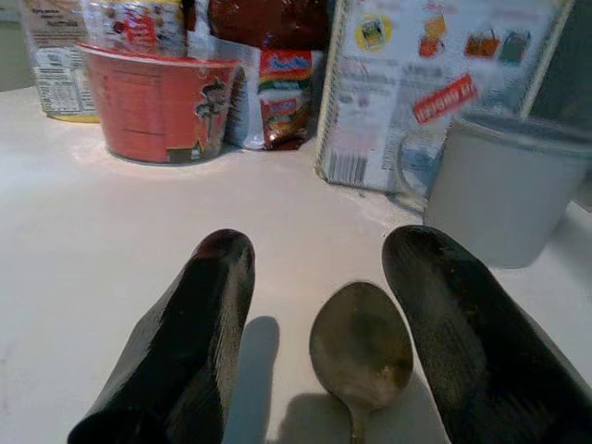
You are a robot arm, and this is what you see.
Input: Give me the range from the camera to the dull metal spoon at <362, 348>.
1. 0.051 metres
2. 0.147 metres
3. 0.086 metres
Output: 2.
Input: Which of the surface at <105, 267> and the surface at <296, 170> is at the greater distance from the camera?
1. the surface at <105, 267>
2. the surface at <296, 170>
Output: 2.
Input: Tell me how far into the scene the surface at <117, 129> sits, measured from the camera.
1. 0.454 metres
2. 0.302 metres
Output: 2.
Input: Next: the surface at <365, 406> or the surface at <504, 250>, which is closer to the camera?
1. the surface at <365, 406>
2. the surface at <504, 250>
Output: 1.
